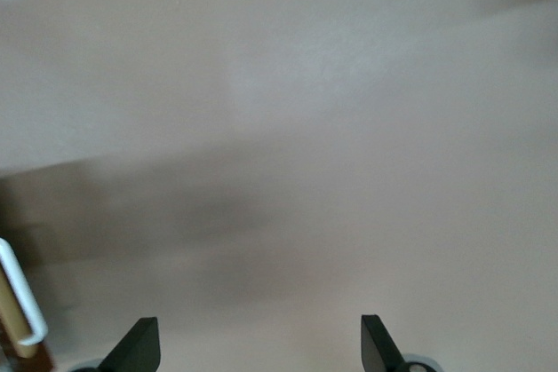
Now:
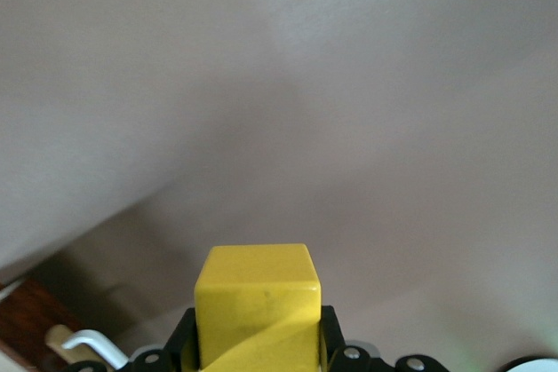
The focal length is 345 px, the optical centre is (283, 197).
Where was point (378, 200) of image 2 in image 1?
[269, 219]
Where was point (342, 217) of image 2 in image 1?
[239, 224]
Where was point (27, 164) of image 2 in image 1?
[5, 101]
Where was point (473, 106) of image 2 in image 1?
[353, 171]
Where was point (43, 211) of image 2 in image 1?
[2, 142]
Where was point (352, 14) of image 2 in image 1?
[282, 78]
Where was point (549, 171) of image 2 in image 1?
[400, 238]
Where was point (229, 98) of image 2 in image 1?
[179, 105]
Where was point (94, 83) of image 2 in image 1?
[83, 60]
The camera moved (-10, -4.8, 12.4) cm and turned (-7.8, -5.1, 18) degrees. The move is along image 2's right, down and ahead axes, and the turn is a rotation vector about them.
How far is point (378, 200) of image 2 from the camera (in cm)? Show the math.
Match in image 1: (269, 219)
Lens distortion: small
Without the rotation = (269, 219) rotated by (7.8, 5.1, -18) degrees = (299, 171)
Parallax in x = 299 - 378 = -79 px
Pixels from centre = 299 - 283 = 16 px
Depth = (focal length × move right - pixels from centre × move ahead) / parallax = (345 × (-10) - 16 × 12.4) / (-79) = (-3450 - 198.4) / (-79) = -3648.4 / (-79) = 46.2 cm
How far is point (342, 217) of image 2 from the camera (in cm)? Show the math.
Match in image 1: (239, 224)
Lens distortion: small
Without the rotation = (239, 224) rotated by (7.8, 5.1, -18) degrees = (273, 185)
Parallax in x = 273 - 342 = -69 px
Pixels from centre = 273 - 283 = -10 px
Depth = (focal length × move right - pixels from centre × move ahead) / parallax = (345 × (-10) - (-10) × 12.4) / (-69) = (-3450 - (-124)) / (-69) = -3326 / (-69) = 48.2 cm
